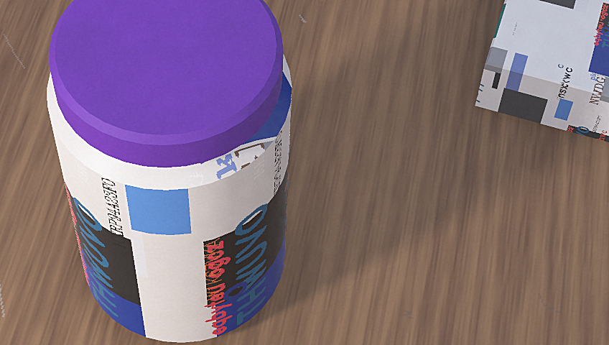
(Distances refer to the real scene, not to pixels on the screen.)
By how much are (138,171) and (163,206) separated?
0.014 m

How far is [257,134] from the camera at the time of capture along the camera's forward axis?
1.220 feet

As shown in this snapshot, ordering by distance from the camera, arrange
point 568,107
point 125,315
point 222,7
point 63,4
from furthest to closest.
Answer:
1. point 63,4
2. point 568,107
3. point 125,315
4. point 222,7

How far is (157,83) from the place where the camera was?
1.182 ft

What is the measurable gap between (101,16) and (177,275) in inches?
3.39

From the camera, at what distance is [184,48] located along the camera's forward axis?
1.206 ft

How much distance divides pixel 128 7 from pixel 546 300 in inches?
7.51

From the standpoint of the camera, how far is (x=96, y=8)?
375 mm

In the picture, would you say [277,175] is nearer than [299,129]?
Yes

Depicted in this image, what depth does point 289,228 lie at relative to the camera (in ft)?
1.574

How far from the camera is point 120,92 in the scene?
35.8cm

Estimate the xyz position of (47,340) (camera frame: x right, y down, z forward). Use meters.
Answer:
(-0.090, 0.059, 0.451)

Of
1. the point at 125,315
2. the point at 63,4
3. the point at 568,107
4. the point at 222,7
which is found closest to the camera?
the point at 222,7

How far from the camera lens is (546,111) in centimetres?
50.2

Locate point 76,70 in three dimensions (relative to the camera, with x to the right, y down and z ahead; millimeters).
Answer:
(-64, -29, 362)

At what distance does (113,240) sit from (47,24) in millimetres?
163

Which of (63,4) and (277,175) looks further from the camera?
(63,4)

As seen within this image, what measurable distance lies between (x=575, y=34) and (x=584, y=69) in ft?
0.057

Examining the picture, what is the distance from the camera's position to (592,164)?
0.500m

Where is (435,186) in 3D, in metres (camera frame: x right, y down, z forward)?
(0.050, 0.005, 0.492)

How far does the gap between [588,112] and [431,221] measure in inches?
2.94

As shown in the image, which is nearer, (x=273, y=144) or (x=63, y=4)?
(x=273, y=144)

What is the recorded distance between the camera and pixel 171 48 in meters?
0.367
